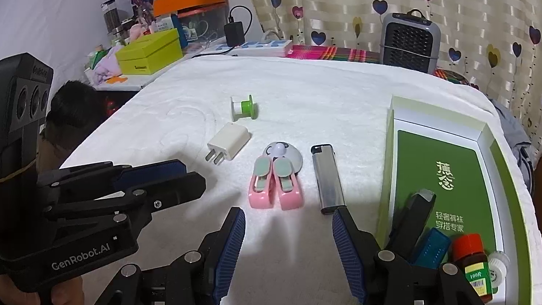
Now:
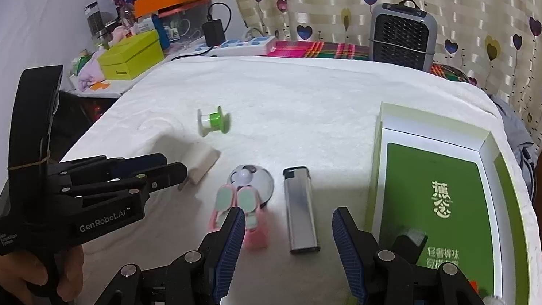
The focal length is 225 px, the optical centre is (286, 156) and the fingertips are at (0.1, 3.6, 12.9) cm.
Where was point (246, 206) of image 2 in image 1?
[282, 172]
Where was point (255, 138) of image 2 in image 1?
[283, 123]
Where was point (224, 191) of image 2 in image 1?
[261, 161]
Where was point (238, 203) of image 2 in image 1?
[275, 170]
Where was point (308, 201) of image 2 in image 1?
[335, 170]
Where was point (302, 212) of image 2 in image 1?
[329, 178]
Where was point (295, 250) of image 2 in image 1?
[325, 209]
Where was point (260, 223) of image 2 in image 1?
[295, 186]
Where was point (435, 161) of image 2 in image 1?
[439, 146]
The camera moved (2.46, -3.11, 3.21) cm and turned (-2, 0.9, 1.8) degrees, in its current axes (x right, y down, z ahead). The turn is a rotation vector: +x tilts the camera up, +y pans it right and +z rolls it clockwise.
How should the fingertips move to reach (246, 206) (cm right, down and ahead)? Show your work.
Same point in image 1: (282, 172)
Lens distortion: small
With the camera's turn undone = (282, 172) rotated by (2, -0.9, -1.8) degrees = (279, 164)
Shift in y = 164 - 206 = -42 px
Pixels from centre = 164 - 156 = 8 px
Depth = (focal length × move down - pixels from centre × move ahead) / shift = (225 × (-3.11) - 8 × 3.21) / (-42) = (-699.75 - 25.68) / (-42) = -725.43 / (-42) = 17.3 cm
Right of the camera ≈ -3.2 cm
Down from the camera ≈ 4.0 cm
From the fingertips = (right, down, depth) - fingertips = (-3.2, 4.0, 17.3) - (0.1, 3.6, 12.9) = (-3.3, 0.4, 4.4) cm
Between the fingers? no
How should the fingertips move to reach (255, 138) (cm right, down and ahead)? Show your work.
Same point in image 1: (283, 123)
Lens distortion: small
With the camera's turn undone = (283, 123) rotated by (2, -0.9, -1.8) degrees = (278, 115)
Shift in x = 278 - 255 = 23 px
Pixels from centre = 278 - 286 = -8 px
Depth = (focal length × move right - pixels from centre × move ahead) / shift = (225 × 2.46 - (-8) × 3.21) / 23 = (553.5 - (-25.68)) / 23 = 579.18 / 23 = 25.2 cm
Right of the camera = (x - centre x) × depth / focal length = (255 - 286) × 25.2 / 225 = -3.5 cm
Down from the camera = (y - centre y) × depth / focal length = (138 - 156) × 25.2 / 225 = -2.0 cm
From the fingertips = (right, down, depth) - fingertips = (-3.5, -2.0, 25.2) - (0.1, 3.6, 12.9) = (-3.6, -5.6, 12.3) cm
Between the fingers? no
